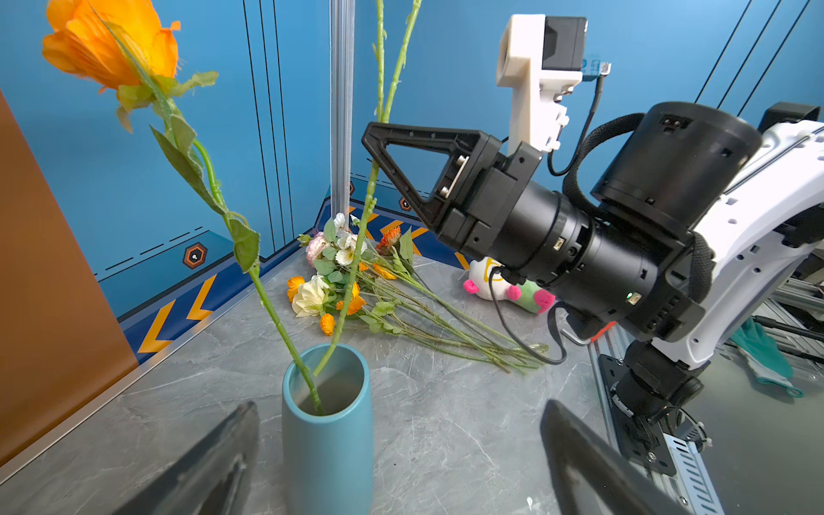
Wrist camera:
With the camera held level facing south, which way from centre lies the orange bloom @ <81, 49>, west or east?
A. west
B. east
B
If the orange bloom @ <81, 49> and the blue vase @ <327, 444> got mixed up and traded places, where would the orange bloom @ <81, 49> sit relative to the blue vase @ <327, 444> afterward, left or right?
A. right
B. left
A
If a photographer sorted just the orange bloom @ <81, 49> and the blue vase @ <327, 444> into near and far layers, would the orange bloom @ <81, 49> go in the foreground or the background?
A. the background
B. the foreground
B
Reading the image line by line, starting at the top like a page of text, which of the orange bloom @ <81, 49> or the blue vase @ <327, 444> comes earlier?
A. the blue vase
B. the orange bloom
B
